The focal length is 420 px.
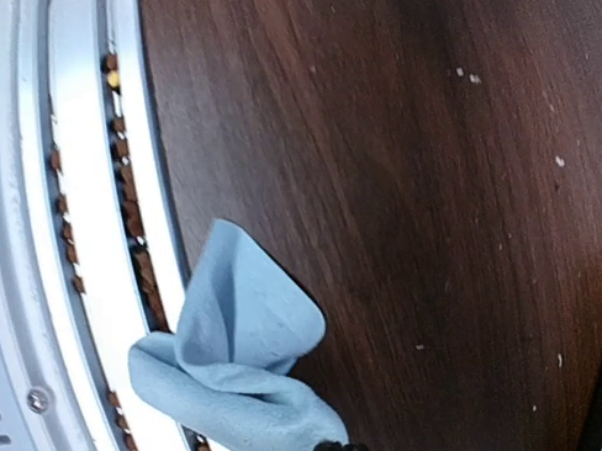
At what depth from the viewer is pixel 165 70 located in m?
0.15

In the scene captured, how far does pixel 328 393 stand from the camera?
0.14 metres

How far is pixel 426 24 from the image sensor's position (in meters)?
0.15

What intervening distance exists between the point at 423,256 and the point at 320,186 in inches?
1.80

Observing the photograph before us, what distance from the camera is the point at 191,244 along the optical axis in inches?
5.73

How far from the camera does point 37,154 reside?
14.3 cm

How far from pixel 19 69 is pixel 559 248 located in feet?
0.79

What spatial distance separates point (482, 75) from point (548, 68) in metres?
0.04

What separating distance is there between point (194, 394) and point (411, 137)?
0.379 ft

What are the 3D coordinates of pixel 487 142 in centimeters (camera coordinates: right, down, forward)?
(7.3, -3.3, 15.1)

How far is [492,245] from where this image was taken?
14.9 centimetres

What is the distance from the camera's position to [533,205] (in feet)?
0.49

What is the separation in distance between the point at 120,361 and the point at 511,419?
0.519 ft

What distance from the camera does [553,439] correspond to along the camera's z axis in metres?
0.15

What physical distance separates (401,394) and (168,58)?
156 mm

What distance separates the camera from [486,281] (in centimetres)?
14.9

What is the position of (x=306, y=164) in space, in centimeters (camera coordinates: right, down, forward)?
(0.2, -2.2, 14.8)

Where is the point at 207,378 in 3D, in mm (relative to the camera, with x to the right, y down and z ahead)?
(-26, 43, 110)
